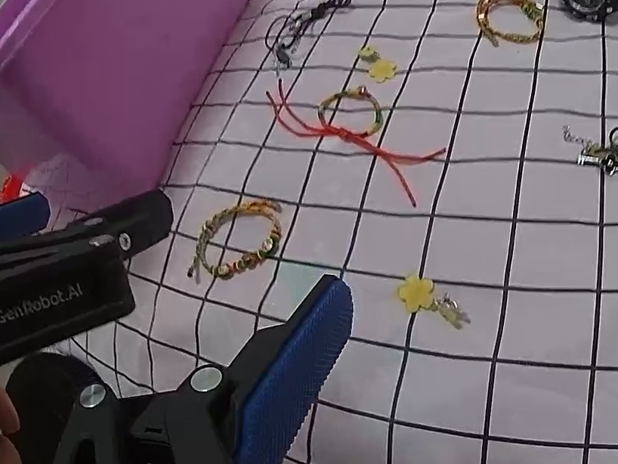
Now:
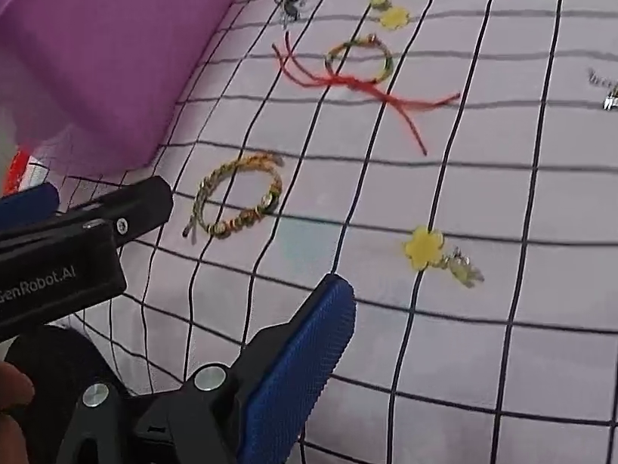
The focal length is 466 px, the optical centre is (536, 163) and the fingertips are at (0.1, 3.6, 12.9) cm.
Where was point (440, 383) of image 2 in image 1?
[433, 412]
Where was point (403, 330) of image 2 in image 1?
[398, 366]
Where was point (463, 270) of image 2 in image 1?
[452, 313]
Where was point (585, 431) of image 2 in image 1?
[562, 452]
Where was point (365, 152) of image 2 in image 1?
[358, 202]
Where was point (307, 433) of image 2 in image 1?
[313, 457]
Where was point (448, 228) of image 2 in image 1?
[437, 275]
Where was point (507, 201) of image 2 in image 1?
[490, 251]
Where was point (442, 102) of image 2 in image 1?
[429, 156]
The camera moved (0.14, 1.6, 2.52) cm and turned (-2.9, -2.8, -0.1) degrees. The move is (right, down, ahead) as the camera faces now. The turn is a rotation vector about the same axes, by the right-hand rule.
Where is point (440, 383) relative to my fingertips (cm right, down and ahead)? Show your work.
In image 1: (433, 412)
Lens distortion: too large to triangulate
Depth ≈ 17.9 cm
Right of the camera ≈ -4.1 cm
Down from the camera ≈ 9.3 cm
Offset = (right, down, depth) - fingertips = (-4.1, 9.3, 17.9) - (0.1, 3.6, 12.9) = (-4.2, 5.7, 5.0) cm
Is that point where the fingertips would close? no
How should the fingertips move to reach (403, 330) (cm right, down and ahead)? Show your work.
In image 1: (398, 366)
Lens distortion: too large to triangulate
Depth ≈ 19.2 cm
Right of the camera ≈ -5.9 cm
Down from the camera ≈ 7.4 cm
Offset = (right, down, depth) - fingertips = (-5.9, 7.4, 19.2) - (0.1, 3.6, 12.9) = (-6.0, 3.8, 6.3) cm
Is that point where the fingertips would close? no
